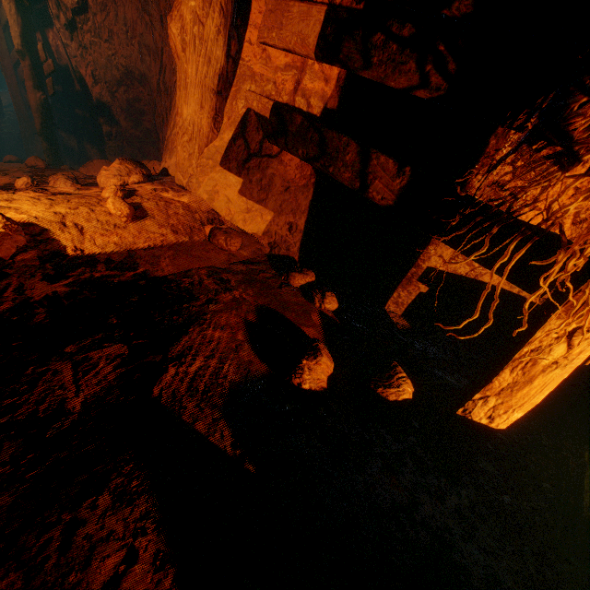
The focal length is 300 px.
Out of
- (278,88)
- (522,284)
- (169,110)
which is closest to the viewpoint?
(522,284)

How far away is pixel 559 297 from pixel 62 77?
9256 mm

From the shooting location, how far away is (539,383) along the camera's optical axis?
116cm

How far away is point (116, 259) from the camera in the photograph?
182 cm

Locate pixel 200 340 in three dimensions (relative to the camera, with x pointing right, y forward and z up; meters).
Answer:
(-0.51, 1.58, -0.24)

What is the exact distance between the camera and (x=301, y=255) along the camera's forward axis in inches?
96.4

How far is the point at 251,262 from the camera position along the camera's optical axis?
2283 mm

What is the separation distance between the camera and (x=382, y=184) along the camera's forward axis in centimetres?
164

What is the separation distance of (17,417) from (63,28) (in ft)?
23.6

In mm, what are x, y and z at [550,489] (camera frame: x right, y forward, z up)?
(1361, 1569, -1032)

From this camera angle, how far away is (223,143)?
7.42 ft

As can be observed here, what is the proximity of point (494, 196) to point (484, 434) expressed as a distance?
4.30 ft

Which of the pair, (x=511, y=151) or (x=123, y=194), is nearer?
(x=511, y=151)

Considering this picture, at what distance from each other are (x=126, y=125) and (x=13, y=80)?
4.48 m

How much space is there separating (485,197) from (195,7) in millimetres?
2119

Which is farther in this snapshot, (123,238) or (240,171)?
(240,171)

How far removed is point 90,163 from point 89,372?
367 centimetres

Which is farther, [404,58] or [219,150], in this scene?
[219,150]

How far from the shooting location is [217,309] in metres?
1.79

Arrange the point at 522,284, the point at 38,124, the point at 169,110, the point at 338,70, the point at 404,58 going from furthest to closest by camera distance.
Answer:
1. the point at 38,124
2. the point at 169,110
3. the point at 338,70
4. the point at 404,58
5. the point at 522,284

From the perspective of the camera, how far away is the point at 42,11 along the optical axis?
5770 millimetres

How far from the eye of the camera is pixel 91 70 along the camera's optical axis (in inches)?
202

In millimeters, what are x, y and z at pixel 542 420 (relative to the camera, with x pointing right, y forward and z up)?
(1539, 1834, -782)
